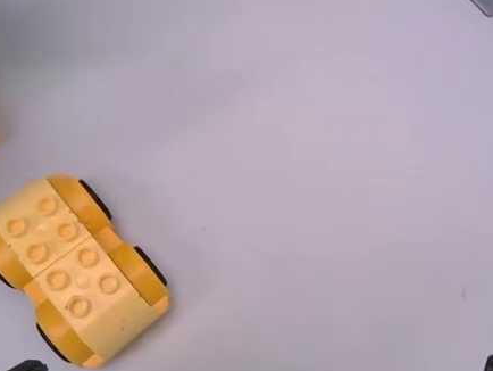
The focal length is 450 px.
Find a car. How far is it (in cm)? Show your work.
Position in the image: (51, 244)
Opposite edges: (11, 195), (131, 341)
Apparent size = √((131 - 11)² + (341 - 195)²) = 189 px
Actual size ≈ 9.0 cm
Depth = focal length × actual size / apparent size = 450 × 9.0 / 189 = 21.4 cm
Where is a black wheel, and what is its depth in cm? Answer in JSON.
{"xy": [94, 197], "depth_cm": 23.9}
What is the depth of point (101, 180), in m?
0.259
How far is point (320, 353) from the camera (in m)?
0.247
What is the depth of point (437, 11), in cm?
33.6
